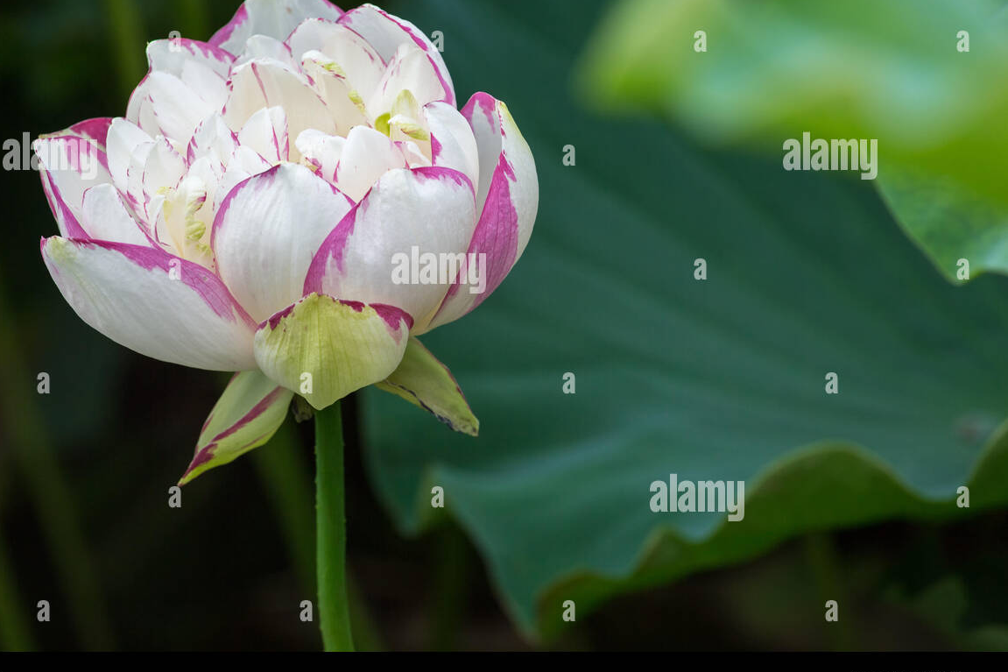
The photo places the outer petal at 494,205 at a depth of 49.3 cm.
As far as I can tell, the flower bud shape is 48.0 cm from the camera.
